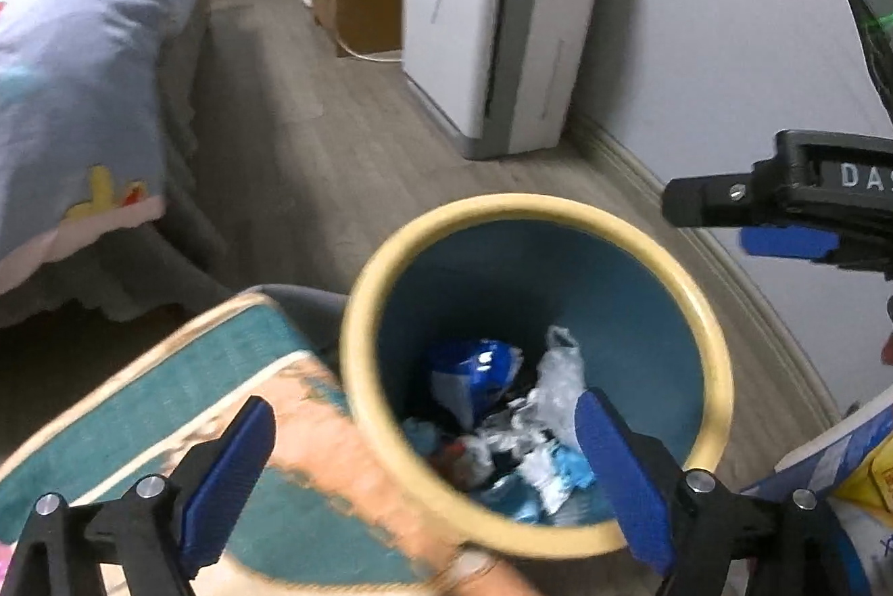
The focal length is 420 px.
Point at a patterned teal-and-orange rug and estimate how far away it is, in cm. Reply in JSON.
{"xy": [292, 571], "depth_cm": 17.9}
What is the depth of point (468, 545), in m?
0.191
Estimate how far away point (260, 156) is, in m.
0.791
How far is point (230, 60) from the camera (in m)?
1.161
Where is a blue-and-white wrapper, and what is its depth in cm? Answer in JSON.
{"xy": [471, 375], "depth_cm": 35.8}
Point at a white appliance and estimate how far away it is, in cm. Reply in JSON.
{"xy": [495, 16], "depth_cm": 57.0}
